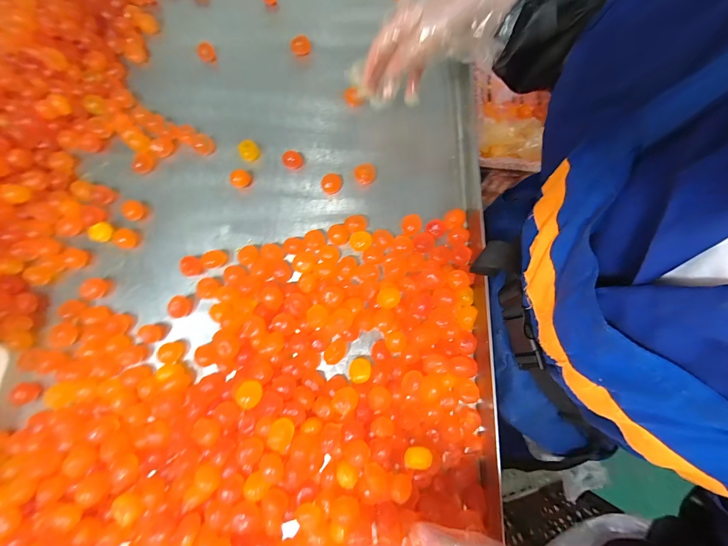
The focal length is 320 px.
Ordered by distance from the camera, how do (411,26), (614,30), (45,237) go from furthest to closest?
1. (45,237)
2. (411,26)
3. (614,30)

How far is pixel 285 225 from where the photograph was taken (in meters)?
0.411

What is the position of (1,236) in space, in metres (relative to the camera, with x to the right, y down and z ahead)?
(-0.436, -0.044, 0.387)

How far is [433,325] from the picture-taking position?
0.359 metres

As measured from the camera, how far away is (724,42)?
170 mm

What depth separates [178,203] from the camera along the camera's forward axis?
0.419m

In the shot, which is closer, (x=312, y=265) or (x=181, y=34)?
(x=312, y=265)

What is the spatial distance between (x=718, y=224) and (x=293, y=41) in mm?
508

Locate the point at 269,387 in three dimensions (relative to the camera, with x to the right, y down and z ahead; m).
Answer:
(-0.098, 0.119, 0.335)

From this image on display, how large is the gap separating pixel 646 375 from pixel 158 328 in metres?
0.445

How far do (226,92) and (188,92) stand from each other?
0.058 meters

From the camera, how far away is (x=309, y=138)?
0.439m

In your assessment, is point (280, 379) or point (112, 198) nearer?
point (280, 379)

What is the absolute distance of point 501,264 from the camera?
278 mm

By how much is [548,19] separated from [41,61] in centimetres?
60.4

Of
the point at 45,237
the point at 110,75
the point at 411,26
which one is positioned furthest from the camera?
the point at 110,75

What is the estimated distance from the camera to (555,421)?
0.320m

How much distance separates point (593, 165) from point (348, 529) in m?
0.370

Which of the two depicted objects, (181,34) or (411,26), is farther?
(181,34)

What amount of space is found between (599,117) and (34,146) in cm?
63.0

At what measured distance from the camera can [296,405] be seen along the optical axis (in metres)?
0.333

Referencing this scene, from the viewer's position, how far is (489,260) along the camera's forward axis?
282mm

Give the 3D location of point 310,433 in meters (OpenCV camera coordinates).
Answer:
(-0.053, 0.160, 0.321)
